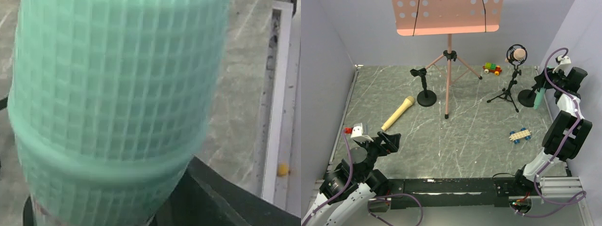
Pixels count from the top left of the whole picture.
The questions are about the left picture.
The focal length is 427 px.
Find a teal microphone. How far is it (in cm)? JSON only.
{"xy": [118, 58], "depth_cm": 6.6}
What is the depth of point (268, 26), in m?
0.388
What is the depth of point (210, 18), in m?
0.068
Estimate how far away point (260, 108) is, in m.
0.359
